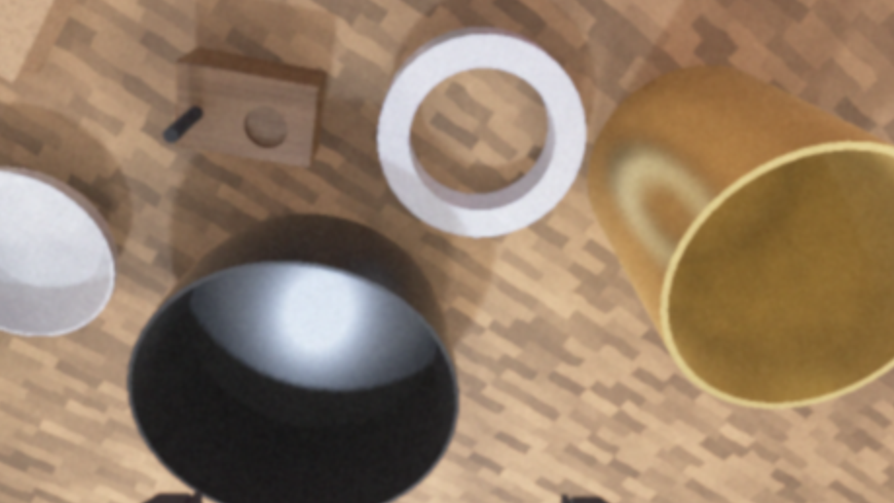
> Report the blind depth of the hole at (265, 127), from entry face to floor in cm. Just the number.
0.4
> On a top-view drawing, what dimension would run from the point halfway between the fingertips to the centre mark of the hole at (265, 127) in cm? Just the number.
7.0
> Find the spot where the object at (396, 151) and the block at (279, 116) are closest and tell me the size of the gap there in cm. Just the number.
3.1
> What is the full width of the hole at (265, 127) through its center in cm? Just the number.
2.1
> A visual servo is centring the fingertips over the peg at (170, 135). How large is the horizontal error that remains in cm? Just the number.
10.3
